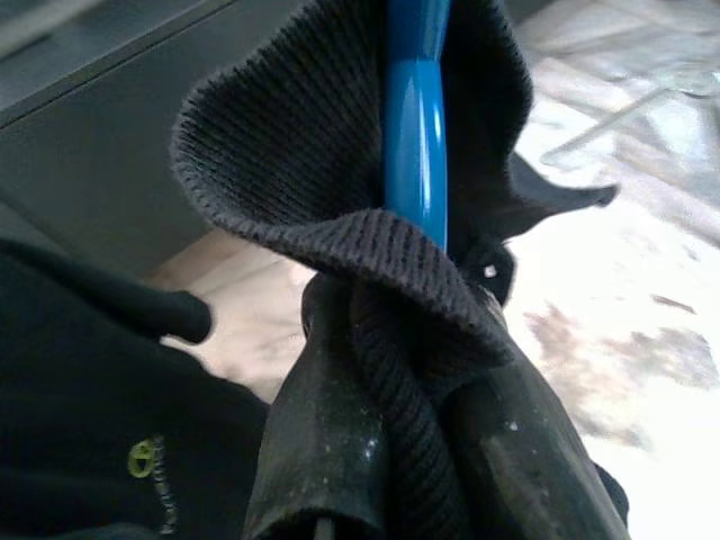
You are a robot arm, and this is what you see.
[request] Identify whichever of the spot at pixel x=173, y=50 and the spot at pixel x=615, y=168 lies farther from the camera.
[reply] spot at pixel x=615, y=168
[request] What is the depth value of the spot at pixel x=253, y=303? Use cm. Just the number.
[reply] 97.4
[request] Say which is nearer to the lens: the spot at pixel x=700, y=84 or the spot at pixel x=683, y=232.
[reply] spot at pixel x=683, y=232
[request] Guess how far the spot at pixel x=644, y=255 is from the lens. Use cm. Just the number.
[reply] 90.4
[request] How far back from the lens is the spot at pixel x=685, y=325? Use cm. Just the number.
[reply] 82.1
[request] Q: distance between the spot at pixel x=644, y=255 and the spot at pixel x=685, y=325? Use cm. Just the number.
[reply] 15.5
